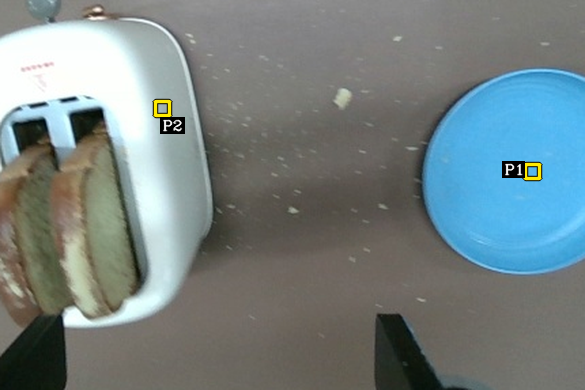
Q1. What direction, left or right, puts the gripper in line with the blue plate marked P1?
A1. right

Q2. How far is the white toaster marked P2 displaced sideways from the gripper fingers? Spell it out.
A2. left six centimetres

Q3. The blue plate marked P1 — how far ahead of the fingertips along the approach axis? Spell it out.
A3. thirty-four centimetres

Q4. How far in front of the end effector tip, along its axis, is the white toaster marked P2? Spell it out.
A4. twenty-two centimetres

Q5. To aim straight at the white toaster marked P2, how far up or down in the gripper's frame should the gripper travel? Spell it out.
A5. up six centimetres

